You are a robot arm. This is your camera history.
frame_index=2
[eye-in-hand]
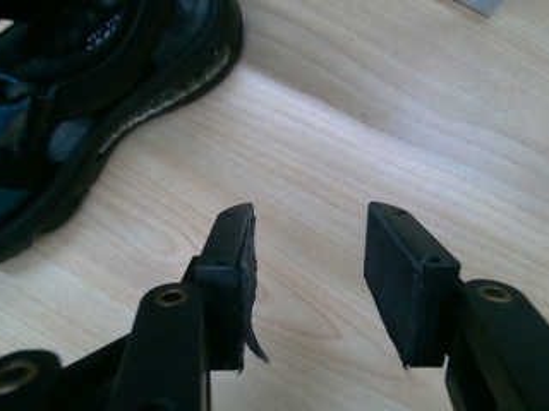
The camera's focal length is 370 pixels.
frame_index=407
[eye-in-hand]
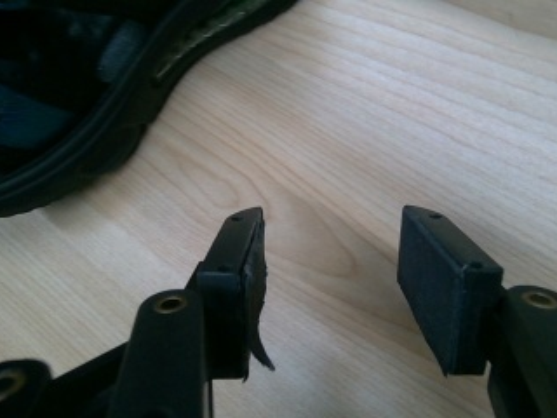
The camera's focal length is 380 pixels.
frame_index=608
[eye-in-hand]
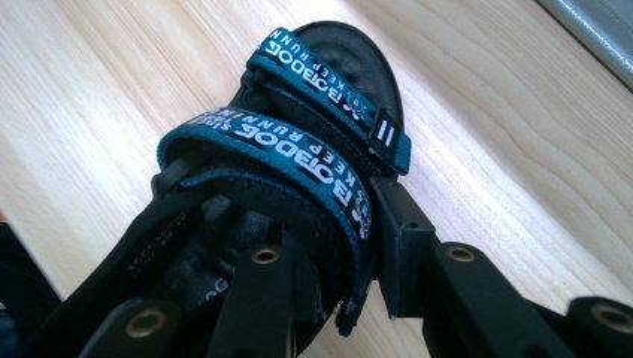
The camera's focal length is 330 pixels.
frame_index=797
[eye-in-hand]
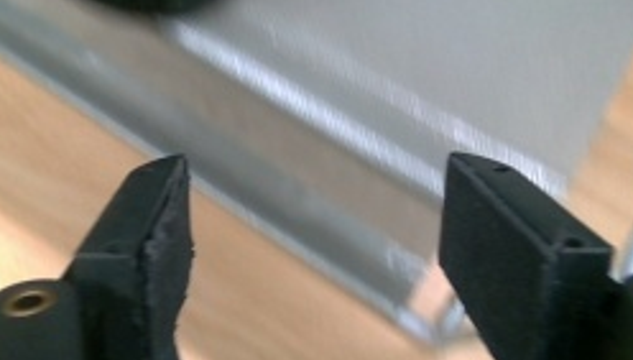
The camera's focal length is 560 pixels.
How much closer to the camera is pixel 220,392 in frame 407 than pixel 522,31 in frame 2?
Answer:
2.3in.
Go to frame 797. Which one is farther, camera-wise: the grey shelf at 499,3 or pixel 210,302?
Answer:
Pixel 210,302.
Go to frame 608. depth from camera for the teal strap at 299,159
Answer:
~3.1in.
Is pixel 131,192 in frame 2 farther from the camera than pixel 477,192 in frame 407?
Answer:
Yes.
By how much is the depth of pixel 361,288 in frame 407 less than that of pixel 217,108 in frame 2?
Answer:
2.6in.
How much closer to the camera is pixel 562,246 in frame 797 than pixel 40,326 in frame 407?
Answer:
3.4in.
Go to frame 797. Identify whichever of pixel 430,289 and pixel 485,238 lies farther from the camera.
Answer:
Pixel 430,289.
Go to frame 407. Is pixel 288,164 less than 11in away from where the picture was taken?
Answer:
Yes.
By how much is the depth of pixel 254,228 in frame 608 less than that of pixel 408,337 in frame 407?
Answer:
1.2in.
